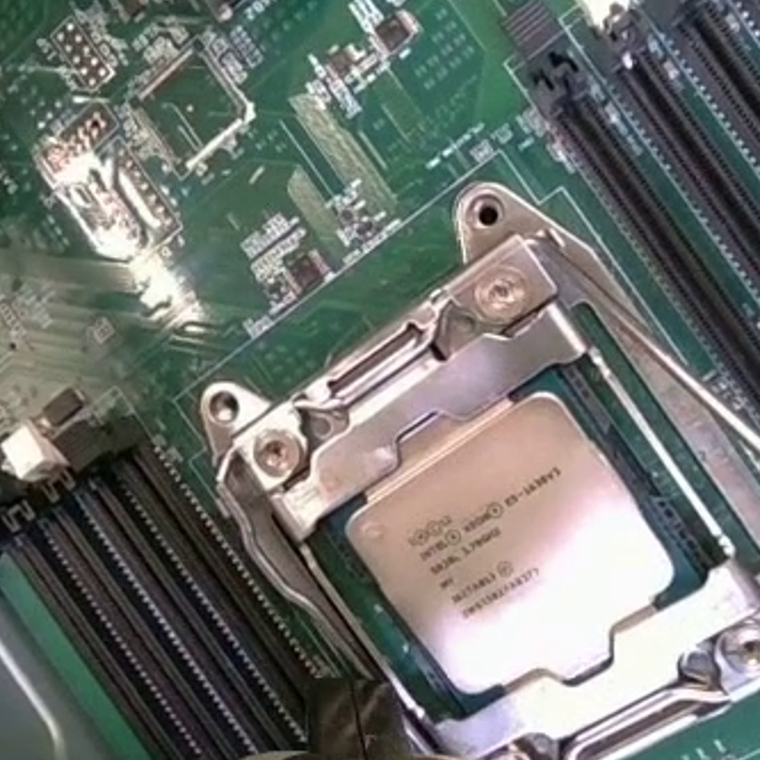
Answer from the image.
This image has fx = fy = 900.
Do you know how wide the cpu at (x=521, y=539) is? Tell me briefly.
4.3 cm
Measure the green motherboard at (x=126, y=206) to the cpu at (x=521, y=539), straight line. Tell me briefly.
Best guess: 9.1 cm.
